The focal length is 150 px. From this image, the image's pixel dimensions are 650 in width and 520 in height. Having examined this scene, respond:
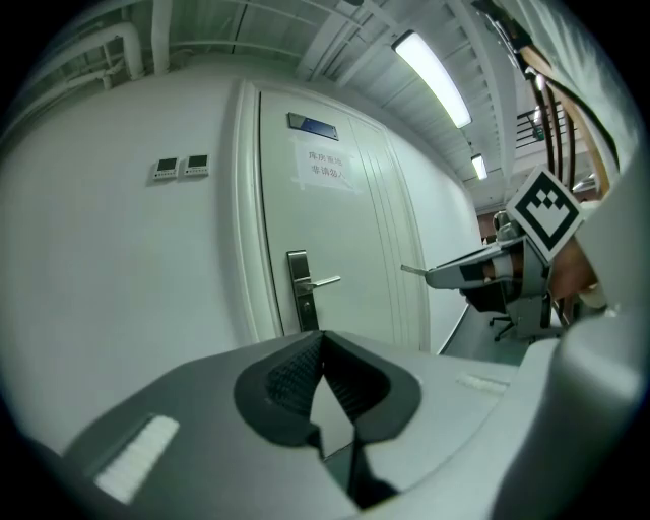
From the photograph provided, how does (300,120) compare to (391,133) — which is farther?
(391,133)

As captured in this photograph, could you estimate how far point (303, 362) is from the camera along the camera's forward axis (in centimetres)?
7.7

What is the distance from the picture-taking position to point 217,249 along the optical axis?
40.5cm

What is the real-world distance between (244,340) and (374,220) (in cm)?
74.5

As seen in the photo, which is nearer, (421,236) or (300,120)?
(300,120)

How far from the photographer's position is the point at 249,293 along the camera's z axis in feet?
1.39

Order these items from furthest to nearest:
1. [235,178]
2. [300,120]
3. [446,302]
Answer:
[446,302] > [300,120] > [235,178]

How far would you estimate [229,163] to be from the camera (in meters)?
0.43

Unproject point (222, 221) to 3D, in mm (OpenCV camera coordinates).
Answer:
(-306, -119, 418)

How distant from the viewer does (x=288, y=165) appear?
54.3 cm

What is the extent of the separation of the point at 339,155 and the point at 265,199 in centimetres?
46.5

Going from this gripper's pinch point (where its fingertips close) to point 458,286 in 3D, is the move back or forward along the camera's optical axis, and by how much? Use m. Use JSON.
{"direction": "forward", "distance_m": 0.032}

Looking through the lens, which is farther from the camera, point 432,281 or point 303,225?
point 303,225

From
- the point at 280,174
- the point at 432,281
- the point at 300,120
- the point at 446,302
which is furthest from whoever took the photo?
the point at 446,302

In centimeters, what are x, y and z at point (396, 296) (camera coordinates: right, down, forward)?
(39.6, 19.1, 76.8)

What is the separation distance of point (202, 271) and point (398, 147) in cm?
153.4

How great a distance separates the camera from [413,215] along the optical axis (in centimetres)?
91.5

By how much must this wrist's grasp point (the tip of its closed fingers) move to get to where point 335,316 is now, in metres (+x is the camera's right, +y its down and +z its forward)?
(0.042, 0.162, 0.461)

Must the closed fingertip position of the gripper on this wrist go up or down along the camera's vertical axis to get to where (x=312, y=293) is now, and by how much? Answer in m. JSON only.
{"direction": "down", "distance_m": 0.060}

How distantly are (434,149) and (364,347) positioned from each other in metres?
2.86

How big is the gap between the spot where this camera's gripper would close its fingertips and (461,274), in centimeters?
15.3

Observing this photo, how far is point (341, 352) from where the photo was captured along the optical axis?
0.270ft

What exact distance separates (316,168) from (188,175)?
1.599 feet

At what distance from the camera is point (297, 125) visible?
578 millimetres

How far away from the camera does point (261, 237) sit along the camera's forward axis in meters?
0.47

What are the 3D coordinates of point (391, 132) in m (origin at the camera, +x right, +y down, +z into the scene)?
(0.595, -1.111, 1.040)

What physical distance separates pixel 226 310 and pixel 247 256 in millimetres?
171
